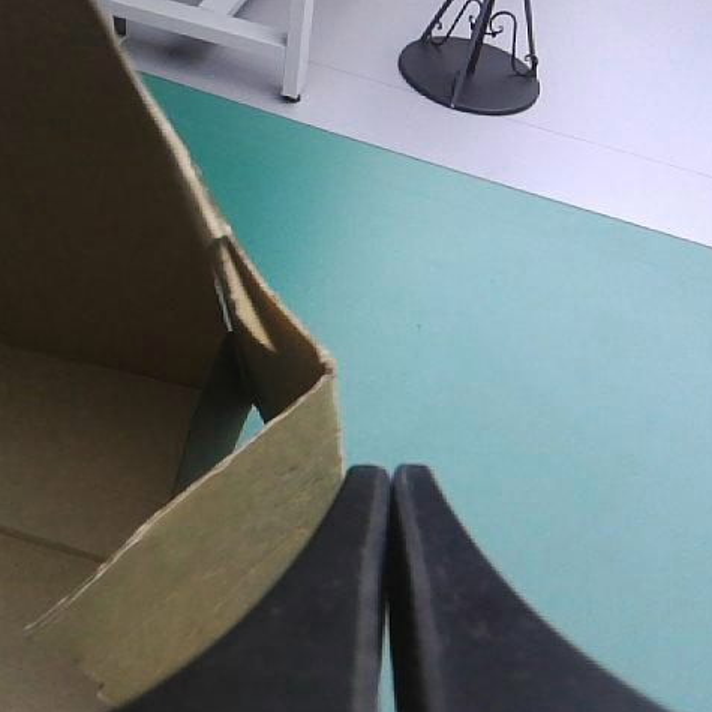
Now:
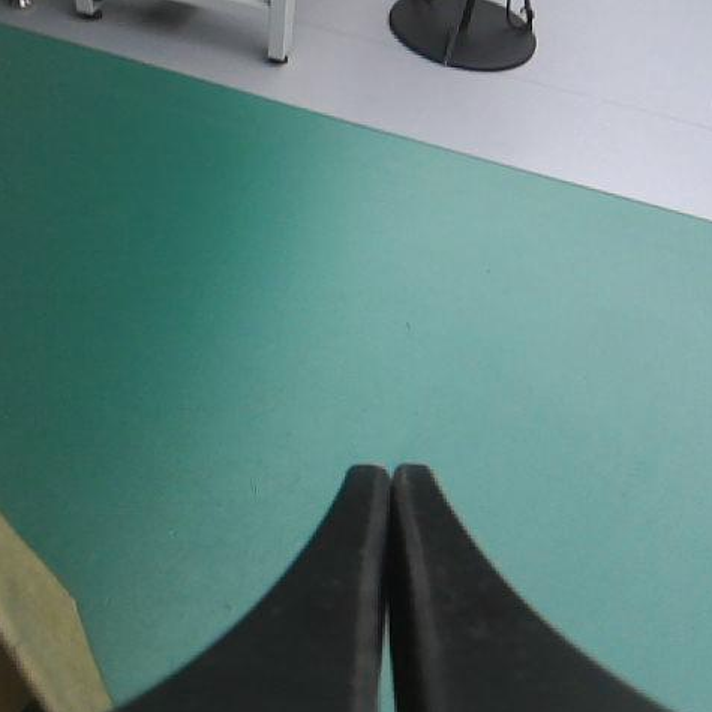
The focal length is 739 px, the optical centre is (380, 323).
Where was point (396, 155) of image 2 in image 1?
[409, 174]
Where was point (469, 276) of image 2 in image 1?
[476, 284]
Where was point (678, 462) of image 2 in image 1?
[667, 456]
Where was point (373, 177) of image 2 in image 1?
[388, 193]
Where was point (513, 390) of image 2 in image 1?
[515, 386]
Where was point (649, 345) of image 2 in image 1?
[642, 352]
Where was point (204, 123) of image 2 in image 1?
[232, 140]
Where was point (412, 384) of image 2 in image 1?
[421, 377]
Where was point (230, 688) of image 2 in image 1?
on the gripper
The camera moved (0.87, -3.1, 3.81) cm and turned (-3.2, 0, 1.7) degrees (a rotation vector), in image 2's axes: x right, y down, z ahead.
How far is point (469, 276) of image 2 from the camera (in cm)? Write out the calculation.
In image 1: (476, 284)
Lens distortion: small
With the camera's turn undone = (476, 284) rotated by (3.2, 0, -1.7) degrees = (475, 240)
Parallax in y = 240 - 276 = -36 px
Pixels from centre = 240 - 323 = -83 px
Depth = (focal length * move down - pixels from centre * move ahead) / parallax = (739 * (-3.1) - (-83) * 3.81) / (-36) = (-2290.9 - (-316.23)) / (-36) = -1974.67 / (-36) = 54.9 cm
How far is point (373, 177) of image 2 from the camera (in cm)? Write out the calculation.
In image 1: (388, 193)
Lens distortion: small
With the camera's turn undone = (388, 193) rotated by (3.2, 0, -1.7) degrees = (384, 150)
Parallax in y = 150 - 177 = -27 px
Pixels from centre = 150 - 323 = -173 px
Depth = (focal length * move down - pixels from centre * move ahead) / parallax = (739 * (-3.1) - (-173) * 3.81) / (-27) = (-2290.9 - (-659.13)) / (-27) = -1631.77 / (-27) = 60.4 cm
